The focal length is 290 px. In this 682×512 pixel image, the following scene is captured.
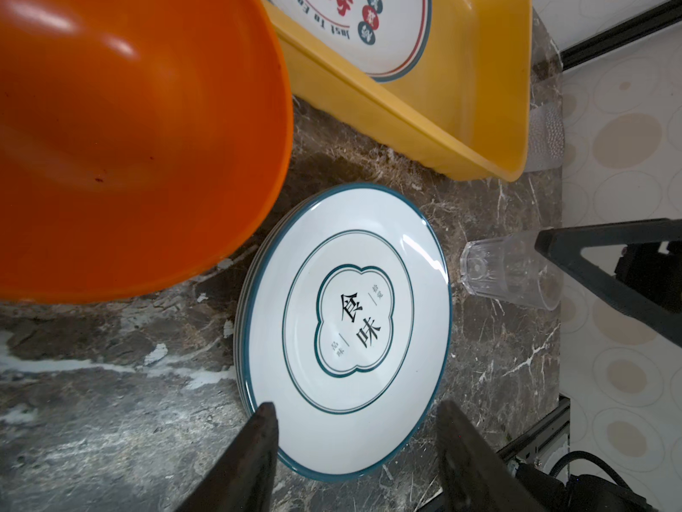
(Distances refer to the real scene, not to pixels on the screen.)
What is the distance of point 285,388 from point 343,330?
0.057 m

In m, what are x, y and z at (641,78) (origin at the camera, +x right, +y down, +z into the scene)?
(0.614, -0.338, 0.553)

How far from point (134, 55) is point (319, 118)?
0.442 feet

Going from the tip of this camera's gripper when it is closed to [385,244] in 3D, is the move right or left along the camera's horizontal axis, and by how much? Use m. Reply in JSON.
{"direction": "right", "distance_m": 0.035}

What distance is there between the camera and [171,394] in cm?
17.0

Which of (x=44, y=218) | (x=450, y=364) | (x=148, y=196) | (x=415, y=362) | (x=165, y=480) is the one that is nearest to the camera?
(x=44, y=218)

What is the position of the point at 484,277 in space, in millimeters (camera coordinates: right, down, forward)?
(170, 24, 329)

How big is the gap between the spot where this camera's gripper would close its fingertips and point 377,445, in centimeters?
15.9

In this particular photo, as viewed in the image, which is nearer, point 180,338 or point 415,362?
point 180,338

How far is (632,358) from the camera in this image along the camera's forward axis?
0.533 m

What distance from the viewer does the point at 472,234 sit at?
369mm

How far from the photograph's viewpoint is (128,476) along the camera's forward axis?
158 millimetres

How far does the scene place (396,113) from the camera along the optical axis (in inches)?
7.26

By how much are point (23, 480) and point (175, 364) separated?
0.069m

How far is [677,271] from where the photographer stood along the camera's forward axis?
15.0cm

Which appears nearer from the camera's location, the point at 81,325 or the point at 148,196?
the point at 148,196

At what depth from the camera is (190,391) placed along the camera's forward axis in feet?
0.578

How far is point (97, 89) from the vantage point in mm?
114

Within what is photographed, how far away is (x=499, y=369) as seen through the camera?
1.344 ft

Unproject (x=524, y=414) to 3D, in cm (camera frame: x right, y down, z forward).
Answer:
(31.1, 24.9, 46.5)

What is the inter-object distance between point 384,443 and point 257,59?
24.8cm

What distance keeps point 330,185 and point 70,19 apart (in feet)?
0.525

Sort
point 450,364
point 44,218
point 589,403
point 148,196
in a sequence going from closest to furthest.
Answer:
1. point 44,218
2. point 148,196
3. point 450,364
4. point 589,403

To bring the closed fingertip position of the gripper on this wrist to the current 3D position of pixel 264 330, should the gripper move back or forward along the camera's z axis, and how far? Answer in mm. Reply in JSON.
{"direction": "forward", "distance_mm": 80}

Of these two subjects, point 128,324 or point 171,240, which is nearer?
point 171,240

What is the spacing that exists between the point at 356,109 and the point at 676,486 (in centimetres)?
80.6

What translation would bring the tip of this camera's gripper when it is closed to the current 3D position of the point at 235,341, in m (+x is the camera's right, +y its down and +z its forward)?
(-0.062, -0.007, 0.068)
